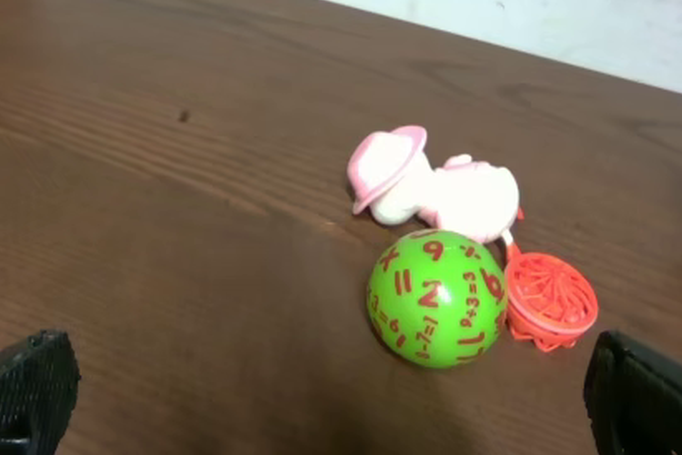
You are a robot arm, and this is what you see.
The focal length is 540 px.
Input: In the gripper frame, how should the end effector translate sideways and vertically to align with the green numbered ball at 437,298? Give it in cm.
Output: right: 5.1 cm and down: 8.1 cm
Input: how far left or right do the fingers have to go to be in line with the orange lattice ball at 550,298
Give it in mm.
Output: right: 122 mm
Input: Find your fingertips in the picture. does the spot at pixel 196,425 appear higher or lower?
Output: lower
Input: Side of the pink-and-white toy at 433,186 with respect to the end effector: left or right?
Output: right
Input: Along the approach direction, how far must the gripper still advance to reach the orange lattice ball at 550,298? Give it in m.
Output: approx. 0.156 m
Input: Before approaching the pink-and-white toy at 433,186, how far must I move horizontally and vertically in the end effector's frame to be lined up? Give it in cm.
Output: right: 6.9 cm and down: 8.2 cm
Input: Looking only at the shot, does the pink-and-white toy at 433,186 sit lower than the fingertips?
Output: no
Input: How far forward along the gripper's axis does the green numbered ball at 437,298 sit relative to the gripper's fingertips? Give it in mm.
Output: approx. 115 mm
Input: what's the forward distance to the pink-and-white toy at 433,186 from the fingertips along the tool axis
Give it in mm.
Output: approx. 221 mm
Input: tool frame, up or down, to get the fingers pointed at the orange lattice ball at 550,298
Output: down
